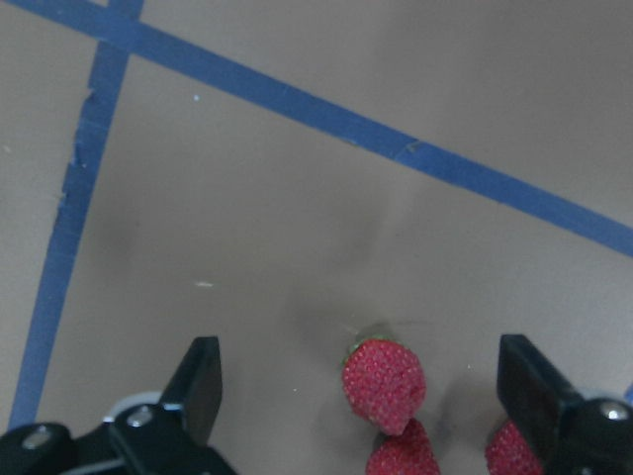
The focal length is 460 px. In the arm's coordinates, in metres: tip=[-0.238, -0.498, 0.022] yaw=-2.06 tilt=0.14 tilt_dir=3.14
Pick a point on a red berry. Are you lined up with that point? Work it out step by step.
Red berry: pixel (383, 375)
Spot straight below the gripper: (351, 318)
Gap right in the picture ≈ 0.009 m
Gap up in the picture ≈ -0.012 m
Picture right, in the arm's axes = (cos(yaw), sin(yaw)) = (cos(-2.06), sin(-2.06)) = (-0.470, -0.883)
Picture up, in the arm's axes = (-sin(yaw), cos(yaw)) = (0.883, -0.470)
Move = gap right * picture right + gap up * picture up = 0.009 * (-0.470, -0.883) + (-0.012) * (0.883, -0.470) = (-0.015, -0.002) m
New position = tip + move = (-0.238, -0.498) + (-0.015, -0.002) = (-0.253, -0.500) m
Length of the move = sqrt((-0.015)^2 + (-0.002)^2) = 0.015 m
Lined up (within 0.02 m)? 0.015 < 0.02, so yes
